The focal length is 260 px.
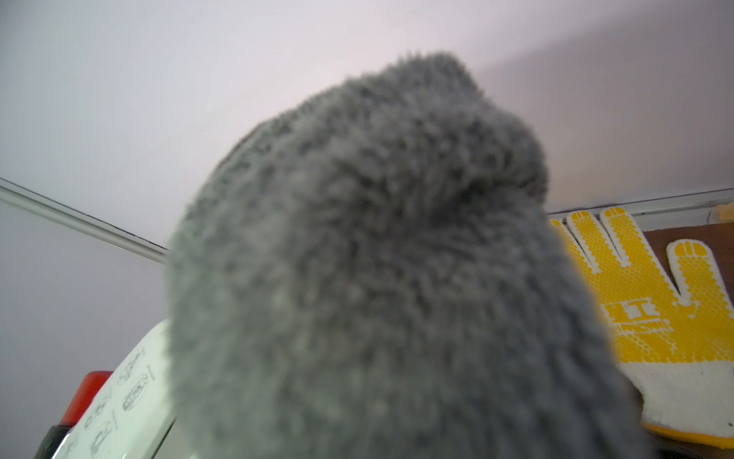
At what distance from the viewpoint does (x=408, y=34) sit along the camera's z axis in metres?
0.183

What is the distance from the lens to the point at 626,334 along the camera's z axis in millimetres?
245

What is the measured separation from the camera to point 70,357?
0.543 m

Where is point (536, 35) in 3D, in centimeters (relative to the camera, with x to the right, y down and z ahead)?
(10.7, -12.0, 17.0)

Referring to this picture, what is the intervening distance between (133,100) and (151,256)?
541 mm

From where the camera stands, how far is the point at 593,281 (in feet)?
0.909

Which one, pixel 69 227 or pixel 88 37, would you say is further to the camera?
pixel 69 227

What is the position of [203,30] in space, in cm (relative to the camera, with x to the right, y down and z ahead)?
(-13.8, -15.1, 20.7)

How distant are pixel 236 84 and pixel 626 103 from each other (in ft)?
1.084

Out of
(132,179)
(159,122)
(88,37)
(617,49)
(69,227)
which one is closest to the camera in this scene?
(617,49)

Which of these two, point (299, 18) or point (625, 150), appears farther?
point (625, 150)

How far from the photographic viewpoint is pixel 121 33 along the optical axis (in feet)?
0.729

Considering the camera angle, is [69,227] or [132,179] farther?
[69,227]

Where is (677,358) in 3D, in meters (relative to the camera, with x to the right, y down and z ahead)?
(0.265, 0.105, 0.224)

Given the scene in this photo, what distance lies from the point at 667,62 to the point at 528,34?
9.6cm

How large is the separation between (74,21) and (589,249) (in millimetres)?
540

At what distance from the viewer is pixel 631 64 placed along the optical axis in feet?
0.577

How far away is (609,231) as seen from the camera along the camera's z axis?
29.0 centimetres

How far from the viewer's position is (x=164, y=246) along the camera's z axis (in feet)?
2.256

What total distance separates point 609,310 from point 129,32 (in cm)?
50.7

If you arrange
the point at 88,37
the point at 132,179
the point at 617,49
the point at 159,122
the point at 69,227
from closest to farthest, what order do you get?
the point at 617,49, the point at 88,37, the point at 159,122, the point at 132,179, the point at 69,227

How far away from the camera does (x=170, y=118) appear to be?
0.294 m

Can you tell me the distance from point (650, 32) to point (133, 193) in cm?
68.5
